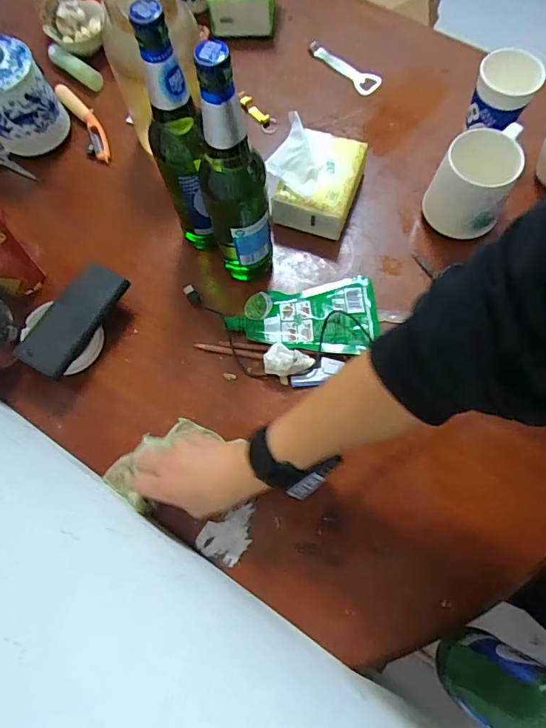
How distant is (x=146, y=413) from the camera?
528 millimetres

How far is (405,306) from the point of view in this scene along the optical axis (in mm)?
558

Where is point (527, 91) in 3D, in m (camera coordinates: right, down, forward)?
(0.313, -0.333, 0.547)

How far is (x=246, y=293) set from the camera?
0.587 meters

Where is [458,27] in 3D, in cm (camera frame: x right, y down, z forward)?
(77.2, -139.4, 187.5)

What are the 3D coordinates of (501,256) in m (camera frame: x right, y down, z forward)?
(0.131, -0.061, 0.249)

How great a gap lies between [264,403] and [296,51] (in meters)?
0.565

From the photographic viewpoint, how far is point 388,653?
424 millimetres

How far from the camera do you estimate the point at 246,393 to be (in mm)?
527

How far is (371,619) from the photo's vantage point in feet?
1.425

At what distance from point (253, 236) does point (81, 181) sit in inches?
12.19

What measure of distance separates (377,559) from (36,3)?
0.923 metres

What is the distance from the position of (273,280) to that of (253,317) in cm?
6.4

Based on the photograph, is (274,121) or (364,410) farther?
(274,121)

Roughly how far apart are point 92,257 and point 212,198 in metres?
0.242

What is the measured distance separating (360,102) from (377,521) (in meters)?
0.611

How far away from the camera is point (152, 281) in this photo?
23.23 inches

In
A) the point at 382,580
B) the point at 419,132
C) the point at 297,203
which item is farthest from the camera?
the point at 419,132

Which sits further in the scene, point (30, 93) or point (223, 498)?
point (30, 93)

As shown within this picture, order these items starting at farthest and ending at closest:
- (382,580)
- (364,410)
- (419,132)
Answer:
(419,132) → (382,580) → (364,410)

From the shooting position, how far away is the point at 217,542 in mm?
469

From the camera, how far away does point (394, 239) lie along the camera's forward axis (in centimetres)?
59.7

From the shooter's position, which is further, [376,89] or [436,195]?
[376,89]
